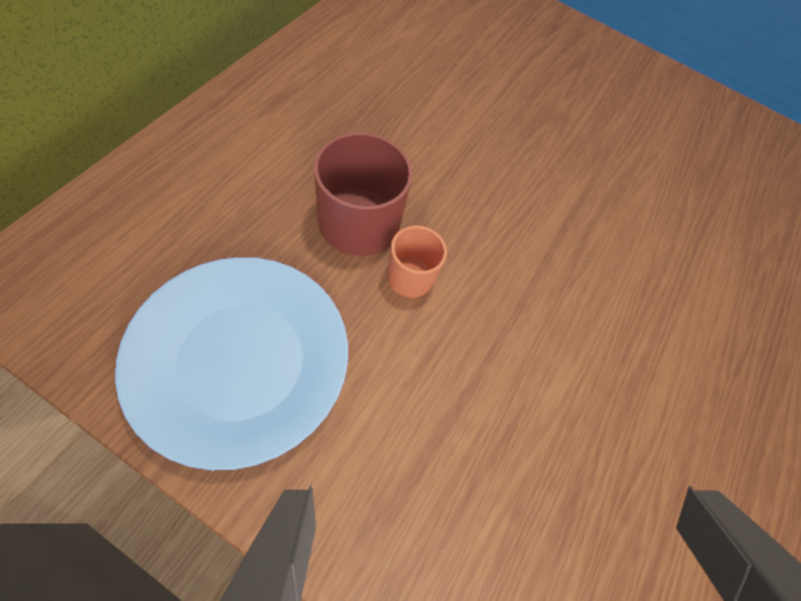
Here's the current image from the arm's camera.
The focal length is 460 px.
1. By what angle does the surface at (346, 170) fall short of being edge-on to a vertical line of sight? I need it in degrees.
1
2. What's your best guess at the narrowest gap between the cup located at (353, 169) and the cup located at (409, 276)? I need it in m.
0.014
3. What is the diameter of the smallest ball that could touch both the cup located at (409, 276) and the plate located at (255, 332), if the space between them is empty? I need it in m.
0.064
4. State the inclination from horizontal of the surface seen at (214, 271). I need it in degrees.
28
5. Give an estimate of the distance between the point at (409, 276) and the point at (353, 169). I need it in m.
0.145
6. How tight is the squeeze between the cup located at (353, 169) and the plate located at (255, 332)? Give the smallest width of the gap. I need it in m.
0.052
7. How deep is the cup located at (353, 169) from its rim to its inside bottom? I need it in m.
0.079
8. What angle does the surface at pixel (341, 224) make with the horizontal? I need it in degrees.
90
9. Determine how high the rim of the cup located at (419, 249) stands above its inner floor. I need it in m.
0.051
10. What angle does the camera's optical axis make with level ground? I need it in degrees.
63
